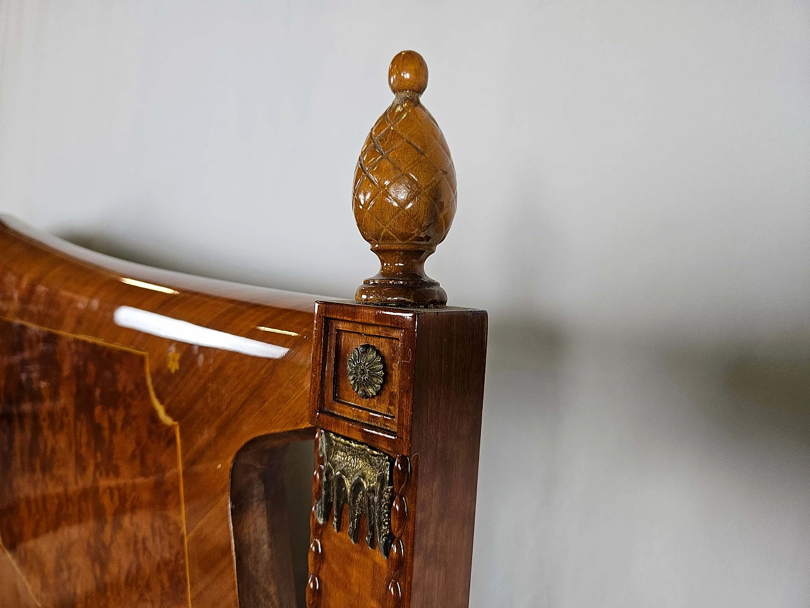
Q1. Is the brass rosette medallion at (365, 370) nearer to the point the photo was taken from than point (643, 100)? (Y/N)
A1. Y.

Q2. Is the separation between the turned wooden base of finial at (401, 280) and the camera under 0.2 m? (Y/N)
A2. N.

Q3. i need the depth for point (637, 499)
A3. 47 cm.

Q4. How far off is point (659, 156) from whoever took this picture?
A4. 46 cm.

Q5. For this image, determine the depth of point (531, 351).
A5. 52 cm.

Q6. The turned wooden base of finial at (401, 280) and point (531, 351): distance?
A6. 17 cm.

